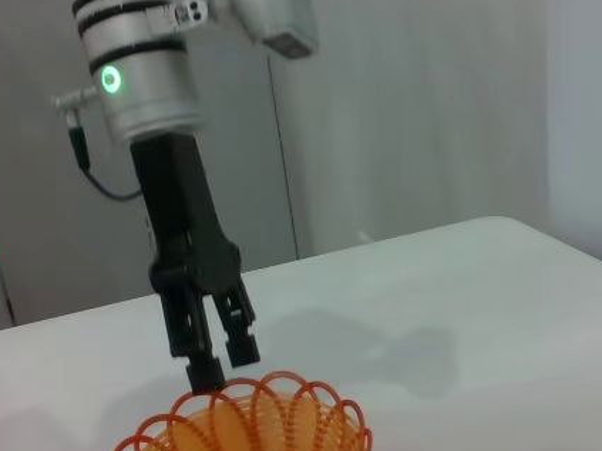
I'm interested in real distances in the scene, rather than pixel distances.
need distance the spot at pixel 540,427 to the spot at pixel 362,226 110.1 cm
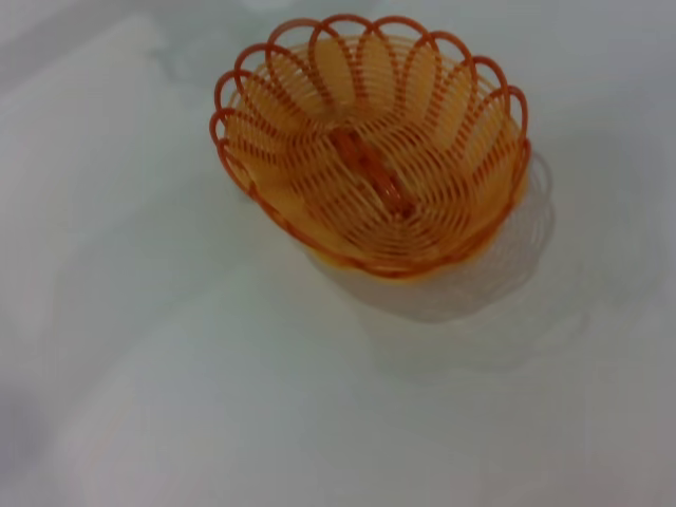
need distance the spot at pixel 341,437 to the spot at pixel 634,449 11.7 cm
